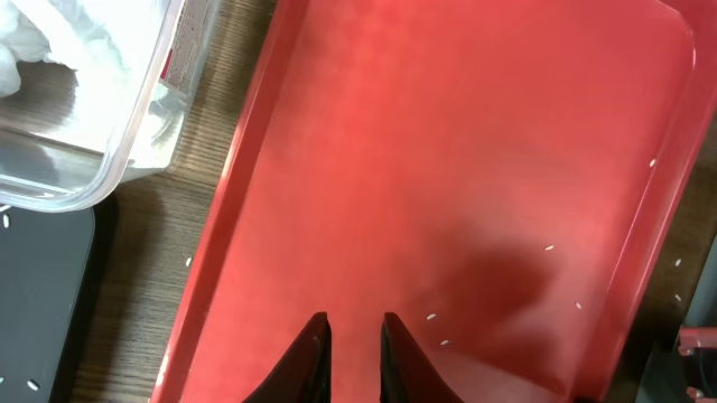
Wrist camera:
side offset from the gripper to the red tray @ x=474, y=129 (inches) = right 3
end effector advance needed to reach the red tray (inches) = 7
